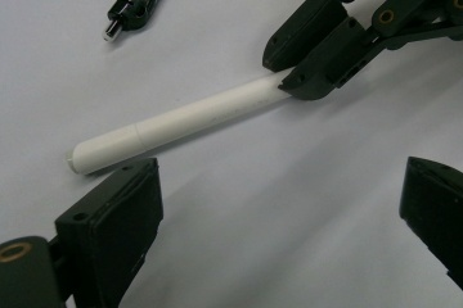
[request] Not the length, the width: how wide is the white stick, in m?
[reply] 0.01 m
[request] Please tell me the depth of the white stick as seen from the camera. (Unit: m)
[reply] 0.12 m
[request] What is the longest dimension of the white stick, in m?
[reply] 0.09 m
